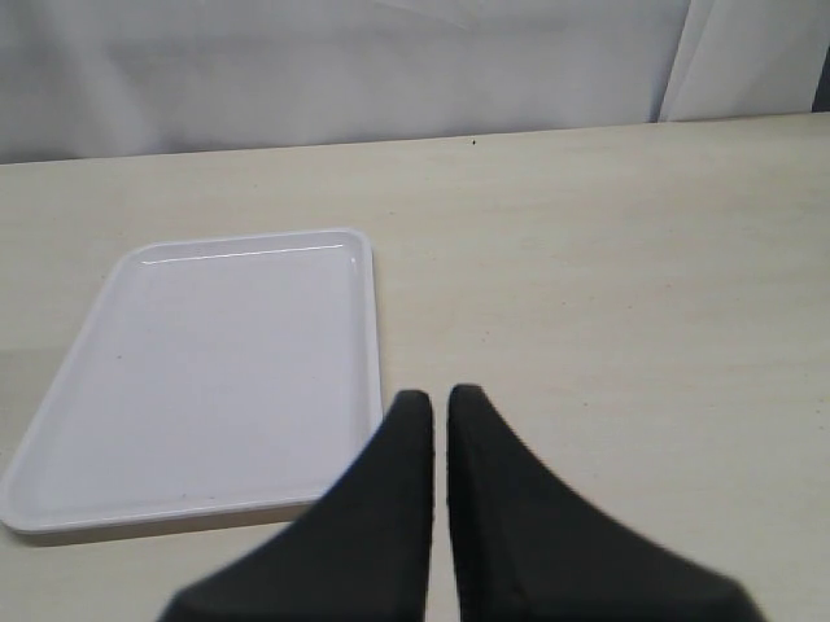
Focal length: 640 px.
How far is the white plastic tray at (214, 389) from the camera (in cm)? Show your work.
True span ≈ 19.6 cm
Edge pixels: (47, 392), (377, 365)
Apparent span = √((377 − 47)² + (392 − 365)²) = 331 px
Depth = focal length × true span / apparent span = 640 × 19.6 / 331 = 37.9 cm
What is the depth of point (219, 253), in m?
0.51
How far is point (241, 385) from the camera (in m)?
0.39
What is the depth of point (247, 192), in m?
0.61
